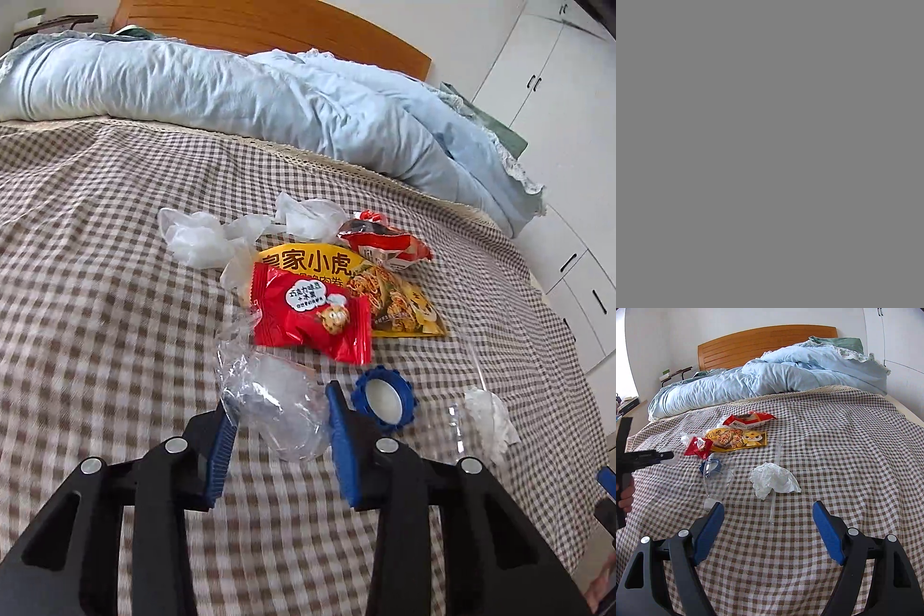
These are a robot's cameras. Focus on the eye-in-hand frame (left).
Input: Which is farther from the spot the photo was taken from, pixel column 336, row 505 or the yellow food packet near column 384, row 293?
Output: the yellow food packet near column 384, row 293
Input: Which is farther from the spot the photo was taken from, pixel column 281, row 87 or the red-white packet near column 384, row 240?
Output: pixel column 281, row 87
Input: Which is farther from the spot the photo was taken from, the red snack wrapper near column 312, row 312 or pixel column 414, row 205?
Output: pixel column 414, row 205
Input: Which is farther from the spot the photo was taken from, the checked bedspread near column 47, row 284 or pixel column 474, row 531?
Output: the checked bedspread near column 47, row 284
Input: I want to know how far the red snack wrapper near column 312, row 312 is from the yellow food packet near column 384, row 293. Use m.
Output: roughly 0.097 m
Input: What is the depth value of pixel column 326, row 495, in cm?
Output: roughly 14.8 cm
